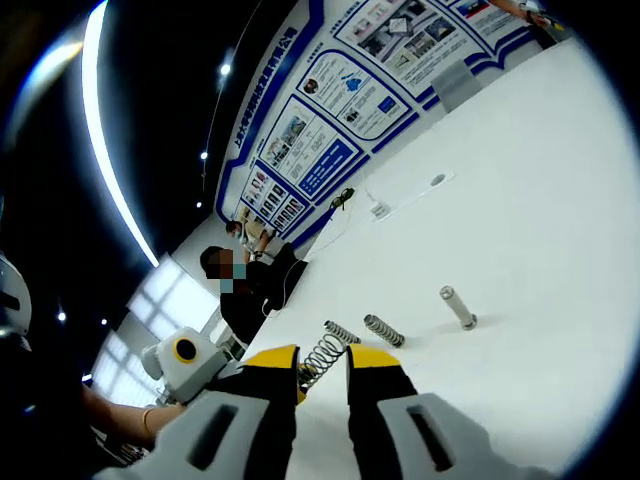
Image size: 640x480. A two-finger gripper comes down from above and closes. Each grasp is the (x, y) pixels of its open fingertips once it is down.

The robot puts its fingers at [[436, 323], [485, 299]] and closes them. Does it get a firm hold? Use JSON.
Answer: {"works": true}

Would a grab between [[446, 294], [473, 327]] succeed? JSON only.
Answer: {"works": true}

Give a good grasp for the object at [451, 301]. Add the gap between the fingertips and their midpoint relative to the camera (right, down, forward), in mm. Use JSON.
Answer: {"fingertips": [[454, 338], [463, 284]], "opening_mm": 53, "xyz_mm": [118, 54, 148]}

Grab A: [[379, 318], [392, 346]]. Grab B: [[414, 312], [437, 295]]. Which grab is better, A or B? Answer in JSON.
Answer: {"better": "A", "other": "misses"}

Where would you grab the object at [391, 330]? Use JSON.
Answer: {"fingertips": [[370, 346], [400, 316]]}

